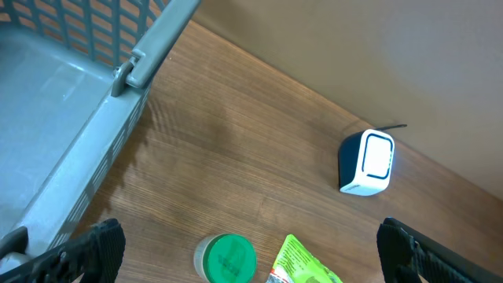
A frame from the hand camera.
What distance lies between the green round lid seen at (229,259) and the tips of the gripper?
~25.3 centimeters.
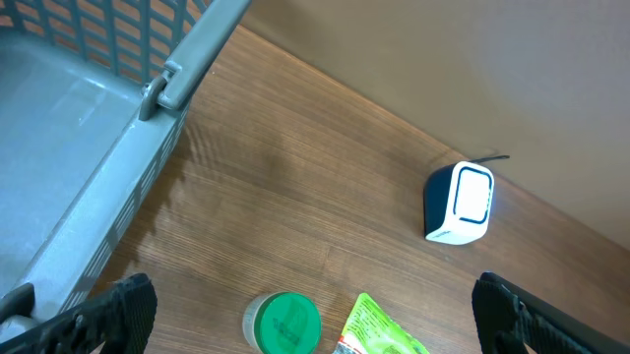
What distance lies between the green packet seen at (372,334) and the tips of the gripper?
~36.9 centimeters.
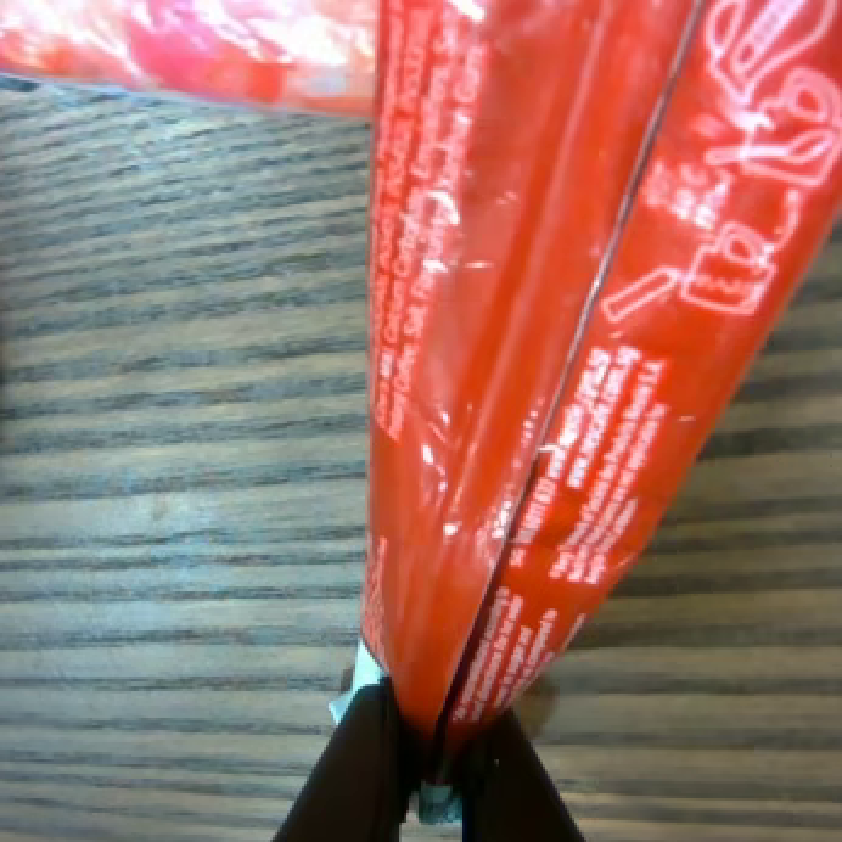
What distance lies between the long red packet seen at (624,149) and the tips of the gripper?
~6.8 centimeters.
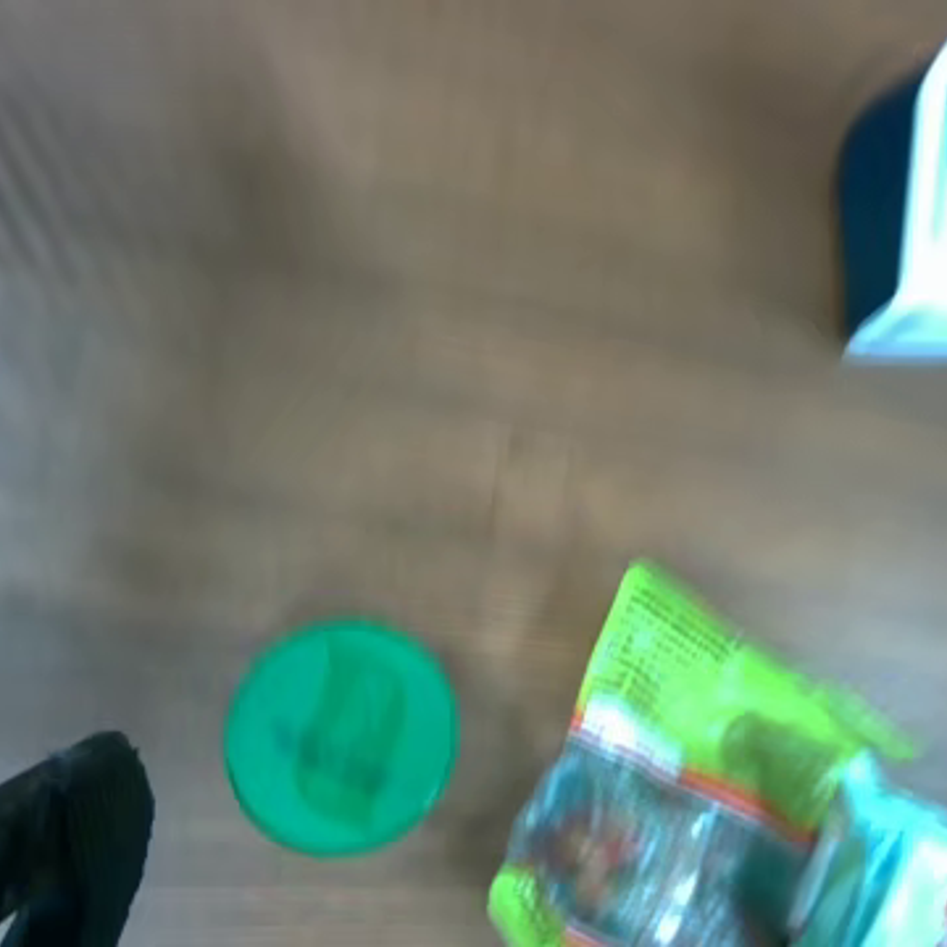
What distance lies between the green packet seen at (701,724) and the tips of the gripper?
~26.6 centimeters.
